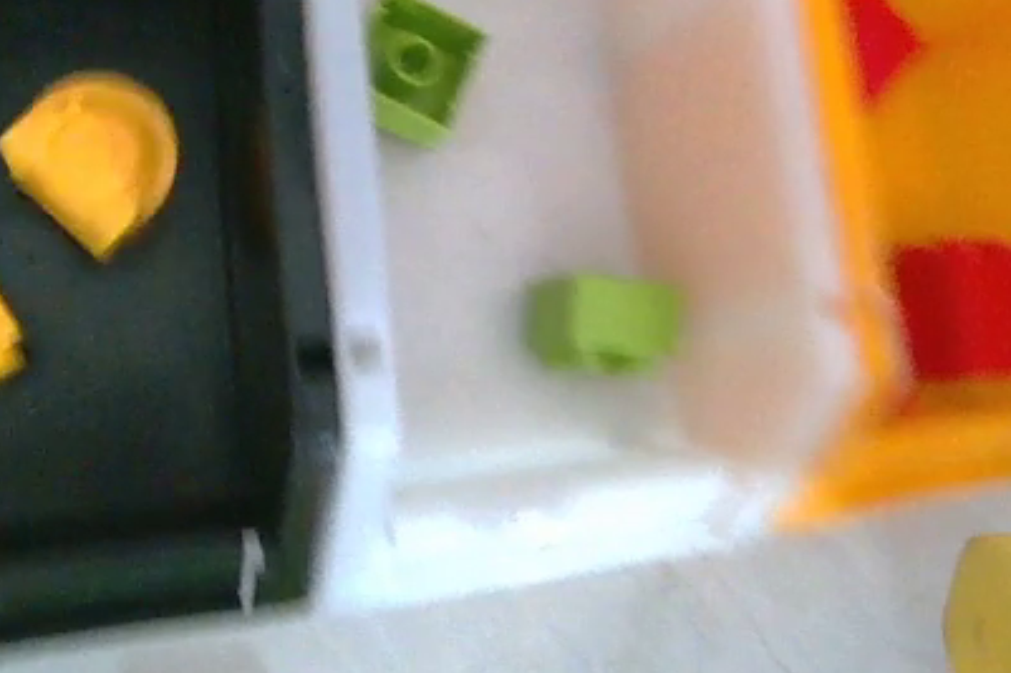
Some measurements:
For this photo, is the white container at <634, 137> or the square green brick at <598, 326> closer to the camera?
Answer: The square green brick.
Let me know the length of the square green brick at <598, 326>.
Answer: Approx. 0.042 meters.
